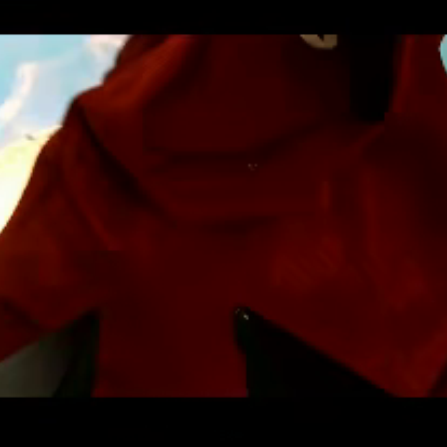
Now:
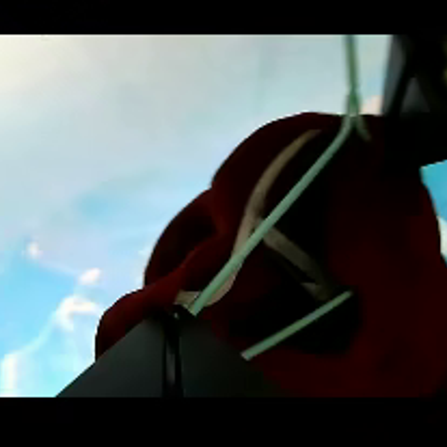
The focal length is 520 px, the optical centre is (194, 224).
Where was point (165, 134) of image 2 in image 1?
out of view
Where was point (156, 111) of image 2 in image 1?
out of view
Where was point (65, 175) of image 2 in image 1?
out of view
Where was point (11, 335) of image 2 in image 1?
out of view
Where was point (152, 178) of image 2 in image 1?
out of view
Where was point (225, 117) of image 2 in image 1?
out of view
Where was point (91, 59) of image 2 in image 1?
out of view
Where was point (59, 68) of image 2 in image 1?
out of view
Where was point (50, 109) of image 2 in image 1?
out of view
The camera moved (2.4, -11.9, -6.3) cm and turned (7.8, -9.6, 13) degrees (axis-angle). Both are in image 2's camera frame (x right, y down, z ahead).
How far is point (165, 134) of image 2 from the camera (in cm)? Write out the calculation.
In image 1: out of view, so can't triangulate
Depth ≈ 48.4 cm
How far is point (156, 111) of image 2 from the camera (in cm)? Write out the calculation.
In image 1: out of view, so can't triangulate
Depth ≈ 50.1 cm
